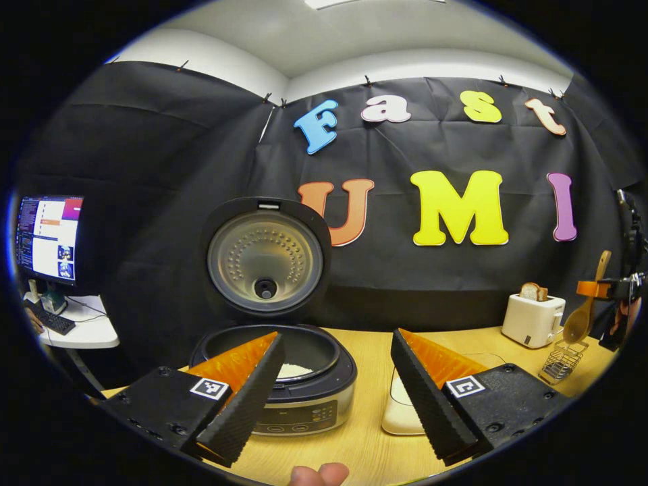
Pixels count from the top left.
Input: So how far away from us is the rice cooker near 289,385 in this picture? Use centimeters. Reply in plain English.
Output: Roughly 17.4 centimetres from the viewpoint.
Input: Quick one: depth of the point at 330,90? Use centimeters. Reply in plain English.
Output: Around 89.8 centimetres.
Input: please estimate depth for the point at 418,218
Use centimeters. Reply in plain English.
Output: Approximately 64.8 centimetres.
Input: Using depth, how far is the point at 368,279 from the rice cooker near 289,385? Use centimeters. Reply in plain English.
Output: I'd say 56.1 centimetres.
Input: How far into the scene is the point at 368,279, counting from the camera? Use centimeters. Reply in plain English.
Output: Approximately 70.2 centimetres.
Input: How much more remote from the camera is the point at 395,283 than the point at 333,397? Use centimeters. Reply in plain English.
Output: By about 49.9 centimetres.
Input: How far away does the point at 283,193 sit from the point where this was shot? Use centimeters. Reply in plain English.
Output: Close to 90.4 centimetres.
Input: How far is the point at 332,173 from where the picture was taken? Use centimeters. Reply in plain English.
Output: Maybe 82.8 centimetres.
